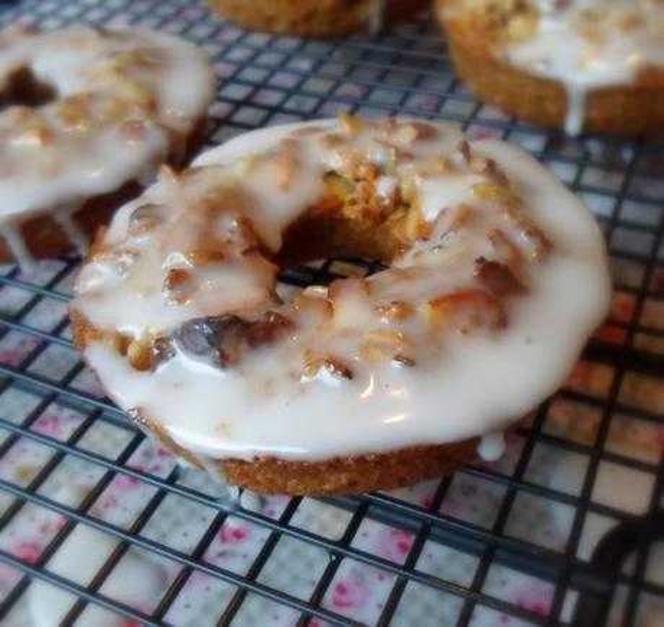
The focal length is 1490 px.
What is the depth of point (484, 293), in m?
0.23
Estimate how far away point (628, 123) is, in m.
0.30
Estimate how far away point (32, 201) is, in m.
0.28
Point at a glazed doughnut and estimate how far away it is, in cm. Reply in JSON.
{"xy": [344, 337], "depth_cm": 22.6}
